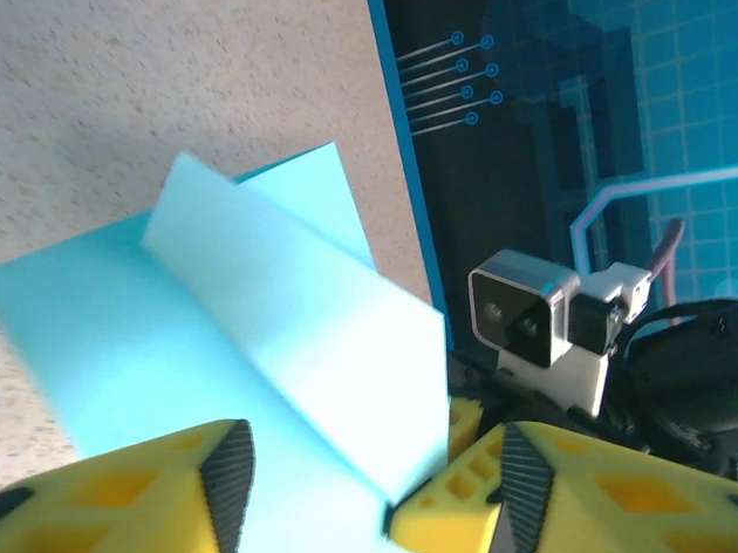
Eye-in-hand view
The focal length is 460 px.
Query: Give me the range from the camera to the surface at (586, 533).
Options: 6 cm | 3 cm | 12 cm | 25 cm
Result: 6 cm
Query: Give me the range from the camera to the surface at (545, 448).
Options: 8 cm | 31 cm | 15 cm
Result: 8 cm
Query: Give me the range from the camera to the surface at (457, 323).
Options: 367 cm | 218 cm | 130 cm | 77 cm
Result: 77 cm
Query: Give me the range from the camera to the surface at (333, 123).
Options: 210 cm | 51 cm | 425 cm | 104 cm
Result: 51 cm
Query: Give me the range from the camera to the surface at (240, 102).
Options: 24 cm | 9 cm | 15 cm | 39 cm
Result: 39 cm
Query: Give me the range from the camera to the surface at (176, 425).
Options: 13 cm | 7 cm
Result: 13 cm
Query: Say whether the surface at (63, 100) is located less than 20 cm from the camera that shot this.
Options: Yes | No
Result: No
